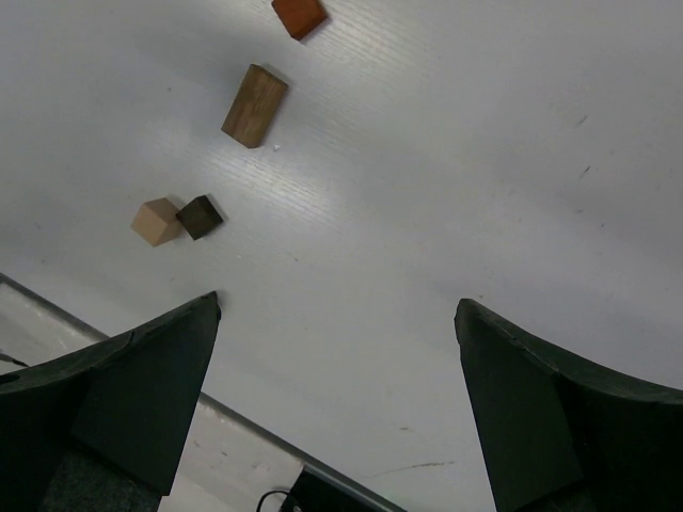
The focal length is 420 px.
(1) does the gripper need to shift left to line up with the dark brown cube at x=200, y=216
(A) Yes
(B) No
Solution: A
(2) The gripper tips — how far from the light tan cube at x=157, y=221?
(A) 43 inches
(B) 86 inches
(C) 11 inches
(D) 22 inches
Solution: C
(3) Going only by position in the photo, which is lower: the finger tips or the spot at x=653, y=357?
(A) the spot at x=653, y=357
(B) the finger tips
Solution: A
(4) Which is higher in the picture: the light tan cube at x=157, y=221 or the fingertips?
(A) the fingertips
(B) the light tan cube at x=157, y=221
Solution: B
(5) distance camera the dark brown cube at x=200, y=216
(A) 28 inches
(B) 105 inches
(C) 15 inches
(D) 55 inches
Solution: C
